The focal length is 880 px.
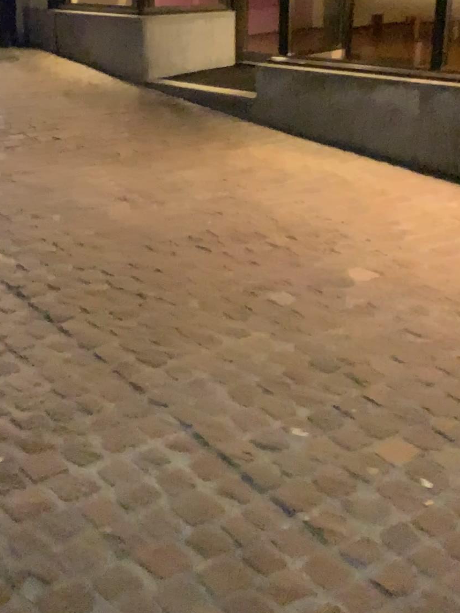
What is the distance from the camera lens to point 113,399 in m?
2.44

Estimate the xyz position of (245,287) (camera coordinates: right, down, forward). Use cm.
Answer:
(6, -7, 315)

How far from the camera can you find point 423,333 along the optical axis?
290 cm

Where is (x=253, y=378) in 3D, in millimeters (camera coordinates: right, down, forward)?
(70, 211, 2582)

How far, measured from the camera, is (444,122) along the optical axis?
447 centimetres

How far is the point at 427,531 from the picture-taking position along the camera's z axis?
2.02 m

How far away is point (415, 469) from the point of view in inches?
87.9

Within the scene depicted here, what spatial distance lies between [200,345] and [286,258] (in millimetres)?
807

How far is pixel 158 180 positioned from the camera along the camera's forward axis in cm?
422

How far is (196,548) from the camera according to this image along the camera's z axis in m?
1.93

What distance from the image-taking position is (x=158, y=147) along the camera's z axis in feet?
15.4

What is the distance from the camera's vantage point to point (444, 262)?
346 cm

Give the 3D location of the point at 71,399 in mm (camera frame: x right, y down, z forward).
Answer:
(-436, 257, 2425)
